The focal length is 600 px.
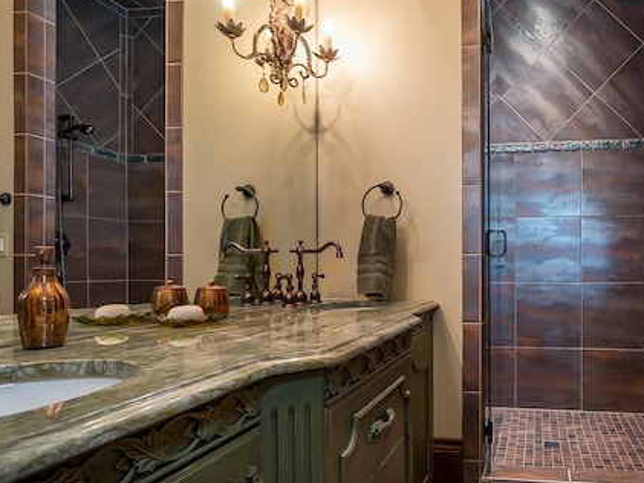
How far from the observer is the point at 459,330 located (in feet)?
8.56

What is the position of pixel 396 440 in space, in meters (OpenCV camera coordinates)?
(0.22, 0.59, 1.72)

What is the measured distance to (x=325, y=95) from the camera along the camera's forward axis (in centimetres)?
284

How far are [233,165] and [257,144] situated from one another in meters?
0.29

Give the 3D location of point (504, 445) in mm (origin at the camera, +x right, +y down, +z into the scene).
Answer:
(993, 1115, 3129)

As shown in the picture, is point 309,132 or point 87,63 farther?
point 309,132

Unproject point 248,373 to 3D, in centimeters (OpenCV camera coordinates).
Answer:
(-11, 21, 94)

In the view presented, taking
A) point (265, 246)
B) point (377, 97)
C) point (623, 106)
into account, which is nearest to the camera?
point (265, 246)

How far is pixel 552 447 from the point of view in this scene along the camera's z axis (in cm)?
306

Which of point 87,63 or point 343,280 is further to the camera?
point 343,280

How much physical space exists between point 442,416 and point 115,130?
192 centimetres

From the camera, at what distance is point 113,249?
131 cm

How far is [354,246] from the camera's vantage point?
2.77 m

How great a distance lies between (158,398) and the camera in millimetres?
738

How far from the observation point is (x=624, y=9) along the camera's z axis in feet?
12.5

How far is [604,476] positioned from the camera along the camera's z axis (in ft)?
8.25

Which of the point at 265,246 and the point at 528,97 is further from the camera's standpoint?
the point at 528,97

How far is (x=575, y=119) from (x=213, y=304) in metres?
3.13

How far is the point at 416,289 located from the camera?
8.79 feet

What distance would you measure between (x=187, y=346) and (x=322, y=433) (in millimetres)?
317

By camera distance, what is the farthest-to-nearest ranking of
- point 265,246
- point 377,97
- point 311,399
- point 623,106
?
point 623,106 > point 377,97 > point 265,246 > point 311,399

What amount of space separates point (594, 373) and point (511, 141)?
1.68m

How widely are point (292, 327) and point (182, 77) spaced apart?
0.70 m
